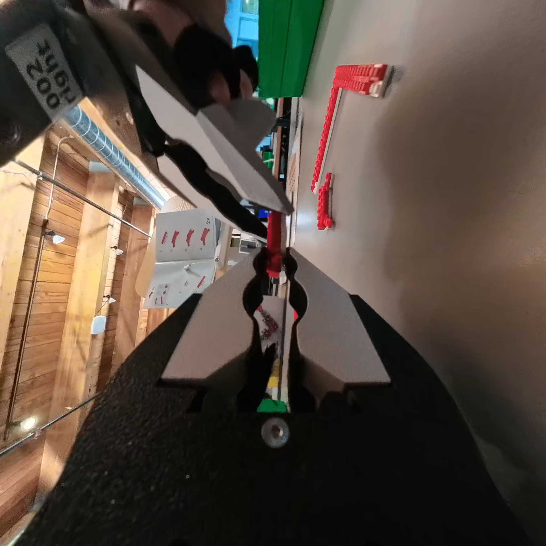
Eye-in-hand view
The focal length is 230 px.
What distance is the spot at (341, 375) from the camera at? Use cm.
6.5 centimetres
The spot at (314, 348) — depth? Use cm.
7.3 centimetres
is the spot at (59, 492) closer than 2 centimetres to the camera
no
